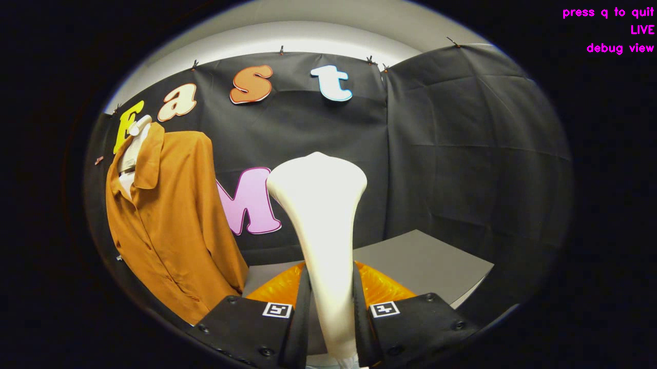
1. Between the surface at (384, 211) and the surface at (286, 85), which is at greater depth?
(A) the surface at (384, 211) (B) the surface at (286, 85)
(A) the surface at (384, 211)
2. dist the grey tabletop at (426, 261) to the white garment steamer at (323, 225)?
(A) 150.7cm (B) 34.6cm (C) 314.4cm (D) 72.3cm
(B) 34.6cm
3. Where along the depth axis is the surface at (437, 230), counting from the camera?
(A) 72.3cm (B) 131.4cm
(A) 72.3cm
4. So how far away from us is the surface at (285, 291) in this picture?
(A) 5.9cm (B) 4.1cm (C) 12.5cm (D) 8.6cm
(D) 8.6cm
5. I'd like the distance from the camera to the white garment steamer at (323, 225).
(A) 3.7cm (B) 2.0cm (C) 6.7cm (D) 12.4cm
(D) 12.4cm
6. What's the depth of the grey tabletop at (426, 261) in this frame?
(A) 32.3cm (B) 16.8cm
(A) 32.3cm
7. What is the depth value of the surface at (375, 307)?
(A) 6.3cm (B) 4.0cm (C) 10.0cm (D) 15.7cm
(A) 6.3cm
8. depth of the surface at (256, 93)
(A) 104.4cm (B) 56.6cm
(B) 56.6cm
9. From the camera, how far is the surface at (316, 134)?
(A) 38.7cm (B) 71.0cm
(B) 71.0cm
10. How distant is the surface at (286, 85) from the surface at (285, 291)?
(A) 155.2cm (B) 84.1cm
(B) 84.1cm
